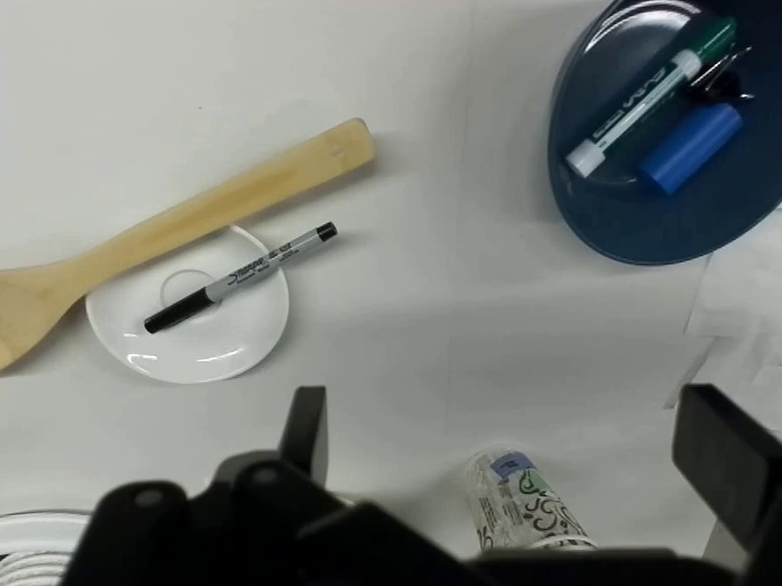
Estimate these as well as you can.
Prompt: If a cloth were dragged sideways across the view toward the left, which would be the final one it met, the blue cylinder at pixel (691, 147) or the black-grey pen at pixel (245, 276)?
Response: The black-grey pen

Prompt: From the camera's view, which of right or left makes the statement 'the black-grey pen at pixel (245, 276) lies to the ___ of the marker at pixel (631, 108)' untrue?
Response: Right

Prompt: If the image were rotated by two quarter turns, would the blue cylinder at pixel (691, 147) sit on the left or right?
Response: Left

